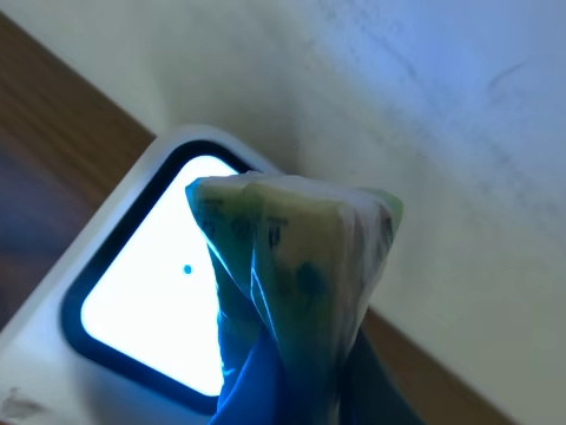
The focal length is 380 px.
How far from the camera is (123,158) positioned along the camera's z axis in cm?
21.7

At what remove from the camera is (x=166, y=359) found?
0.129 metres

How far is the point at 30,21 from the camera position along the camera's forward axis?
21.0cm

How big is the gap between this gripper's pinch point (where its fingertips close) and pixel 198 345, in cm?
5.3

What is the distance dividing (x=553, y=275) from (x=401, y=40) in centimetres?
15.3

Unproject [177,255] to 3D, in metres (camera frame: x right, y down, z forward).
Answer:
(-0.036, 0.015, 0.133)

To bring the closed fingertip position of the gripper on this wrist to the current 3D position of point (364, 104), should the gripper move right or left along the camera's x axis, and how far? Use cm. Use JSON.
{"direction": "right", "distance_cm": 3.3}

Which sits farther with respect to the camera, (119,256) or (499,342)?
(499,342)

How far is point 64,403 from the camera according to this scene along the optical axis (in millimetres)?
119

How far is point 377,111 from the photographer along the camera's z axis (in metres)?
0.173

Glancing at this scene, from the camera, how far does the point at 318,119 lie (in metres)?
0.186

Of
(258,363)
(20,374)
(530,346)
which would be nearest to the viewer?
(258,363)

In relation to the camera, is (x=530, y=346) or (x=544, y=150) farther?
(x=530, y=346)

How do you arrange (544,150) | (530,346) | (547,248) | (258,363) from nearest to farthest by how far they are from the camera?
(258,363)
(544,150)
(547,248)
(530,346)

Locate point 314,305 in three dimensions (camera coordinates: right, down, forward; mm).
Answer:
(6, 18, 73)

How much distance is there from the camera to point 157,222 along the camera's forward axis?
0.430 feet

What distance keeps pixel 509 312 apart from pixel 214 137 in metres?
0.213

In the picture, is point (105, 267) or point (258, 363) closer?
point (258, 363)

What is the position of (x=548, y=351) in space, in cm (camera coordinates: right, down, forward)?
(17.8, 9.3, 24.6)

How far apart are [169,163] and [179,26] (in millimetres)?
85

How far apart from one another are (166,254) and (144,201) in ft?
0.063

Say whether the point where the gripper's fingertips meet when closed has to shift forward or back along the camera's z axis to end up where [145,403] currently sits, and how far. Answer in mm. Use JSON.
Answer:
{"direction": "forward", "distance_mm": 28}

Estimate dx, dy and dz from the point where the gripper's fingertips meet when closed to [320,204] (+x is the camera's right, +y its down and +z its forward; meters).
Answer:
(0.003, -0.036, -0.021)

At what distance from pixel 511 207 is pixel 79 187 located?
21.7 cm

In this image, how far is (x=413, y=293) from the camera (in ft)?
0.836

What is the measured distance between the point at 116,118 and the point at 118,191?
11.5 centimetres

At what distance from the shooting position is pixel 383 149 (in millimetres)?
185
